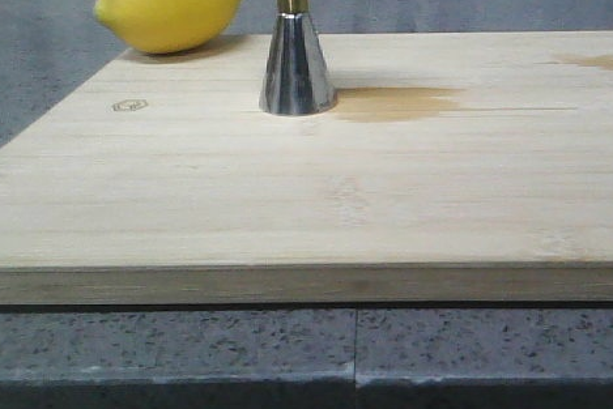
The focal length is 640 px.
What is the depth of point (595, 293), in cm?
20.6
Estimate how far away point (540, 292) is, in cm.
20.6
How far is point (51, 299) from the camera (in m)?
0.207
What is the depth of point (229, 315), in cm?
20.9
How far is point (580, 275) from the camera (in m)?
0.204
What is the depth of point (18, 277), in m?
0.204
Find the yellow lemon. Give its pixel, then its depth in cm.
(158, 1), 37.7 cm
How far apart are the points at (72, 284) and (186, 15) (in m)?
0.217
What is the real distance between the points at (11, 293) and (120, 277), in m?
0.036
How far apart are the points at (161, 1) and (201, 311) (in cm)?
22.8
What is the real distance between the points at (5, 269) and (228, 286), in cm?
7.0
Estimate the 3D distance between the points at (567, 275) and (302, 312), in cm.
8.6
